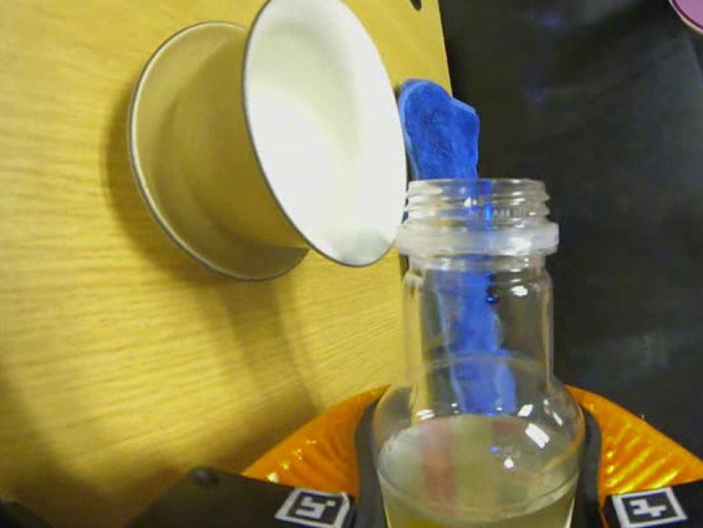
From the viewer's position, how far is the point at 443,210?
9.1cm

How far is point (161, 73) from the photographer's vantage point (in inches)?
4.93

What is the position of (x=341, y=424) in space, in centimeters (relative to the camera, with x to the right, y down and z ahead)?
(-0.6, 5.2, 11.3)

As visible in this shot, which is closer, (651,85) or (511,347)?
(511,347)

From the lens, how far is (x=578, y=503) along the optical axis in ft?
0.213

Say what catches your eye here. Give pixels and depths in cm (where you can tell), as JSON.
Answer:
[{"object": "bench", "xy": [40, 314]}, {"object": "bottle", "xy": [476, 403], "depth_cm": 9.0}, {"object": "cup", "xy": [274, 130]}]

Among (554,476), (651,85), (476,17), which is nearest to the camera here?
(554,476)

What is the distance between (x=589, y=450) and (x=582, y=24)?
1.809 feet

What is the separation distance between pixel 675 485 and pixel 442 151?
0.371m

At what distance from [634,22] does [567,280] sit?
0.401m

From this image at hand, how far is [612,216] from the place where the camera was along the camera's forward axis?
432 millimetres

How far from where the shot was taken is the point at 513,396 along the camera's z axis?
0.089m

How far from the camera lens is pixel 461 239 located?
0.088m

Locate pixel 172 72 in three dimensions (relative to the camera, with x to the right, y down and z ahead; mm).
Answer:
(-73, -74, 130)

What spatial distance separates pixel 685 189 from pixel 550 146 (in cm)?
19.0

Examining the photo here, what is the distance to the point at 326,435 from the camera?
10.8 cm

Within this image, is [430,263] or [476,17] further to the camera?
[476,17]

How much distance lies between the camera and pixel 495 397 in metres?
0.089
